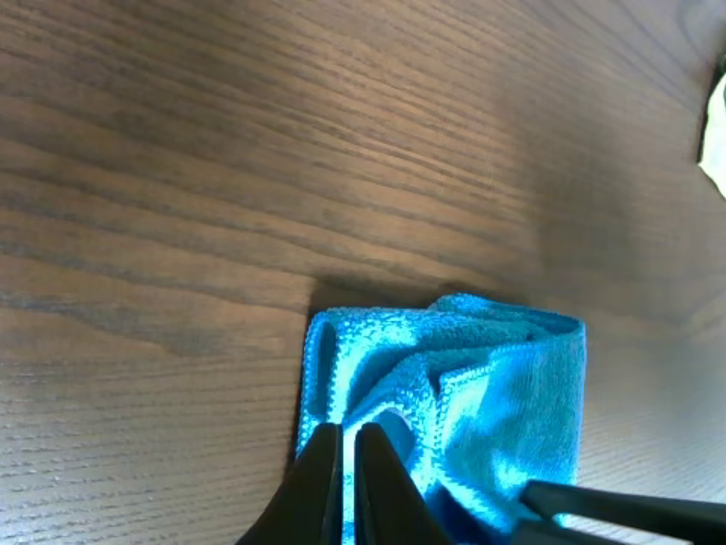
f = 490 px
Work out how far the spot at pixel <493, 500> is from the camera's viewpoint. 18.7 cm.
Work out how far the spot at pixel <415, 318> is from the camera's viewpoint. 19.4 cm.
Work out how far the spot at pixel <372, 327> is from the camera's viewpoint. 18.1 cm.
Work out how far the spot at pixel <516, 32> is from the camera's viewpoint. 27.4 cm.
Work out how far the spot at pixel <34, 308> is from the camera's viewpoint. 14.3 cm.
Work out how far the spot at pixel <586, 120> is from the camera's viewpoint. 32.0 cm.
